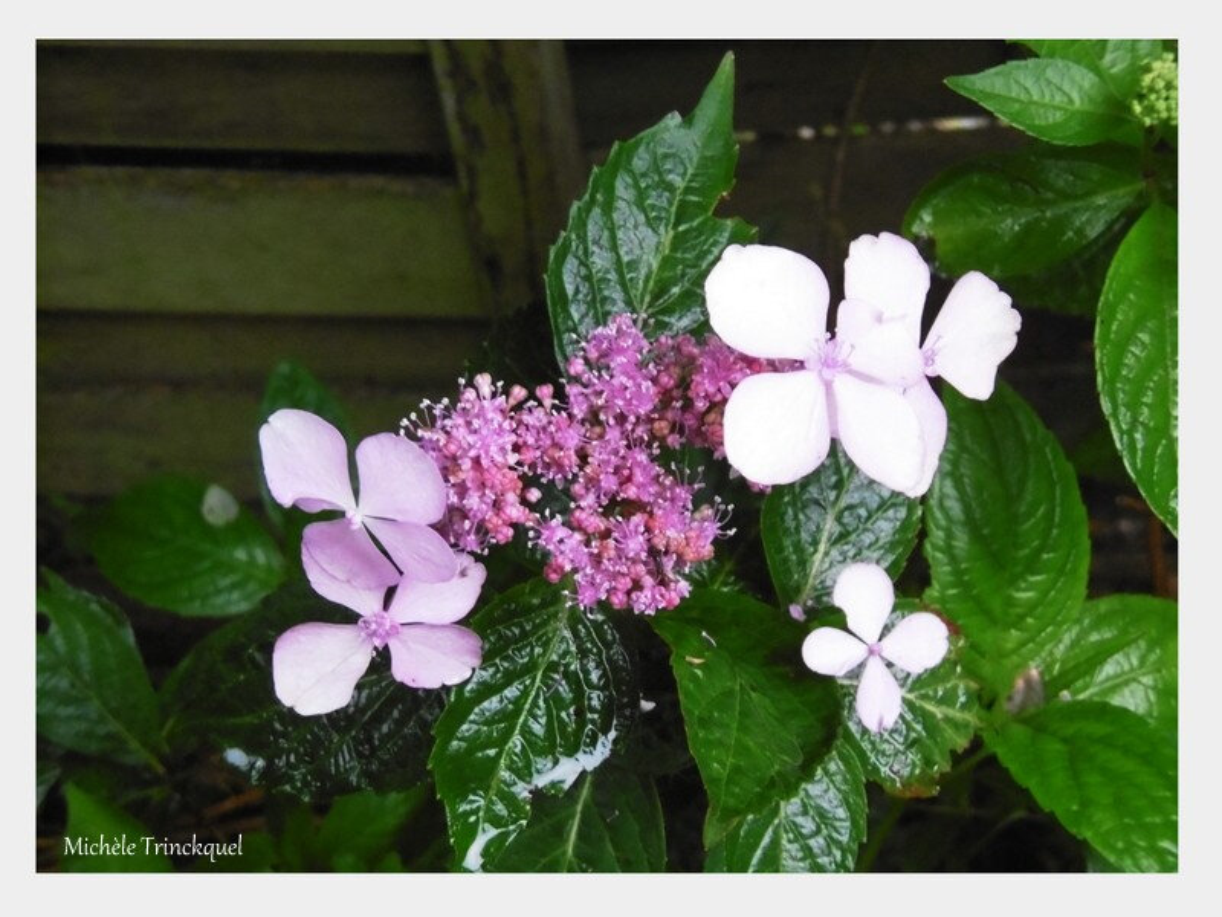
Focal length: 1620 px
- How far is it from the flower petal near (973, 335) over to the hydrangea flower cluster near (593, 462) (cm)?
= 11.4
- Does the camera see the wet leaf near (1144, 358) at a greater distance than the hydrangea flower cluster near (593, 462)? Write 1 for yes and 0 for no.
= 1
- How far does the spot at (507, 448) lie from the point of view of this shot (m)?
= 0.449
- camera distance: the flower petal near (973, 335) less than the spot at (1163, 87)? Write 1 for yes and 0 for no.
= 1
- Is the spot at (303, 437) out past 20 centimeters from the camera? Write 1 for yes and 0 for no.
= 1
